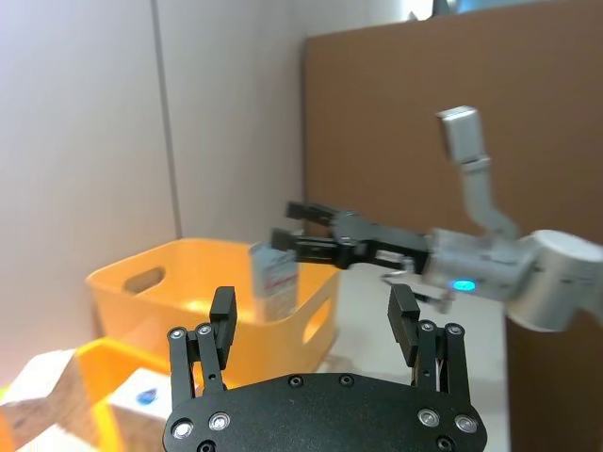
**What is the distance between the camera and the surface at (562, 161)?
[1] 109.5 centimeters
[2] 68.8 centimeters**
2

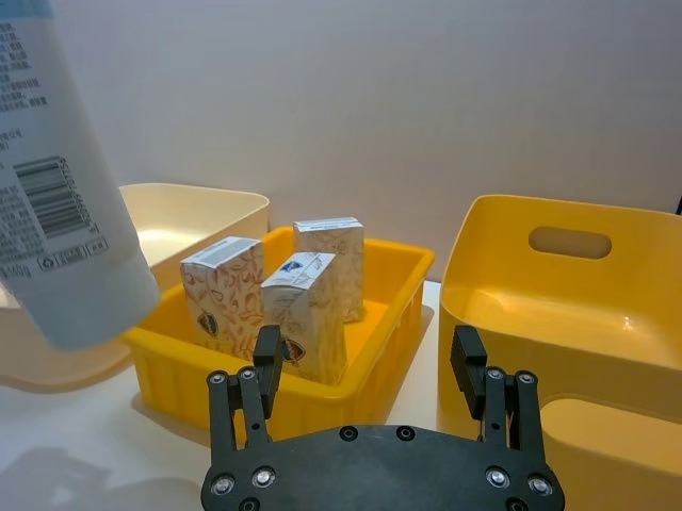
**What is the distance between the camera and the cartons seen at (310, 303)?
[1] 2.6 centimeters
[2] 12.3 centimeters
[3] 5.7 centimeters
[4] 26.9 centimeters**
4

